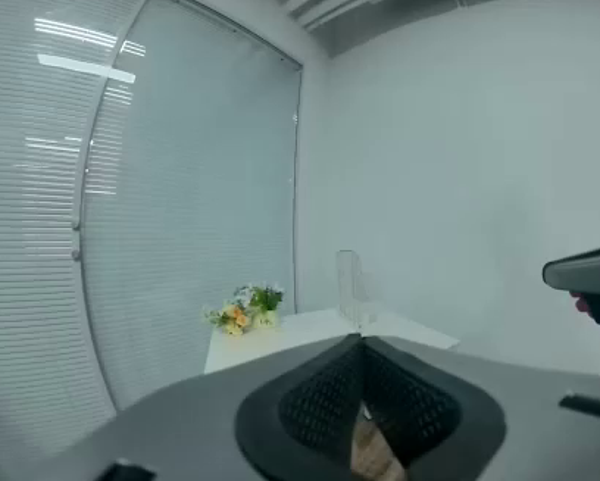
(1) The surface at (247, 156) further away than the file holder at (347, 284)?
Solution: yes
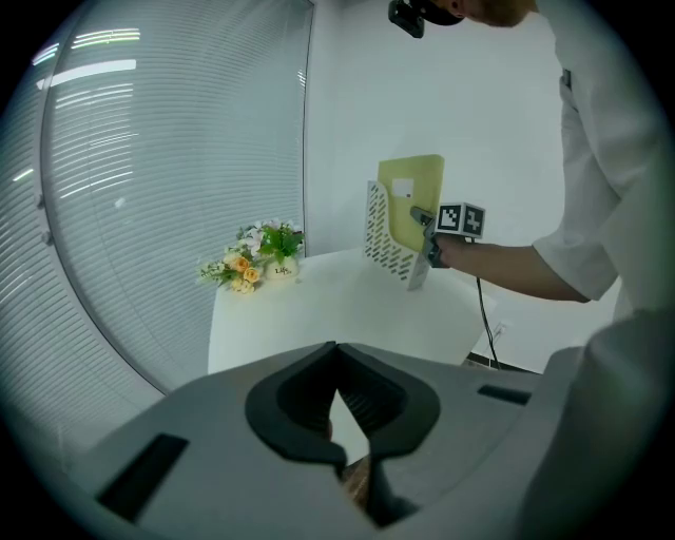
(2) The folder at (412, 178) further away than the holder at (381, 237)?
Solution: no
